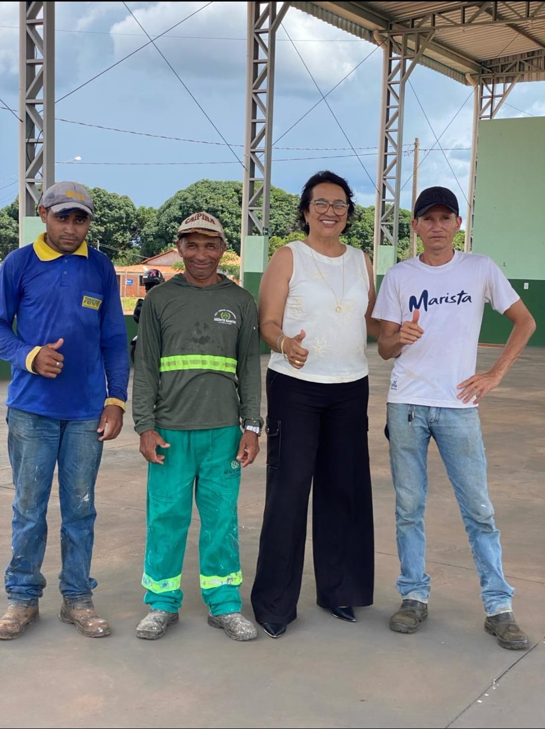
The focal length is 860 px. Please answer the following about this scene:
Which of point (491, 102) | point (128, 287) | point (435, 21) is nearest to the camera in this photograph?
point (435, 21)

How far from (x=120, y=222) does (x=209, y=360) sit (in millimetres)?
46115

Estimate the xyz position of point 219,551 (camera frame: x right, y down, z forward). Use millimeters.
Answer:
(-197, 696, 3209)

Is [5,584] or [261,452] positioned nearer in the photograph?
[5,584]

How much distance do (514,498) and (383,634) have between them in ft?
7.92

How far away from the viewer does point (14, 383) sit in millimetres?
3096

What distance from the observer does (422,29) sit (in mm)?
16828

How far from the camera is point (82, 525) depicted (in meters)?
3.18

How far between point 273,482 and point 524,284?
17.0m

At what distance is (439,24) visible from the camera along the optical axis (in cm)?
1712

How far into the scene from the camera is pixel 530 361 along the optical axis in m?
15.0

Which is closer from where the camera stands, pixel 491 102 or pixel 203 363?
pixel 203 363

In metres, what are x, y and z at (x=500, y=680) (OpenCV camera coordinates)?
(0.74, 1.03, 2.79)

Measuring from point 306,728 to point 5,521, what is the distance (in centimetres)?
267

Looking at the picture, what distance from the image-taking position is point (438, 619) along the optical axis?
11.0 ft

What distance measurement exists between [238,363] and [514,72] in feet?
65.1

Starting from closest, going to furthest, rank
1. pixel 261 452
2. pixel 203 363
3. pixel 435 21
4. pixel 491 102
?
pixel 203 363, pixel 261 452, pixel 435 21, pixel 491 102

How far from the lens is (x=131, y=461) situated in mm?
6320

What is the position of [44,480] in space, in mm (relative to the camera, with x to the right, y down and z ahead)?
(-823, 419, 3100)

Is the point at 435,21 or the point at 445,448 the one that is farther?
the point at 435,21

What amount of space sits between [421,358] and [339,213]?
620 mm

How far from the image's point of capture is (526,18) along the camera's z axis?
47.9ft

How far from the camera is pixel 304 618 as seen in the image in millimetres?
3357
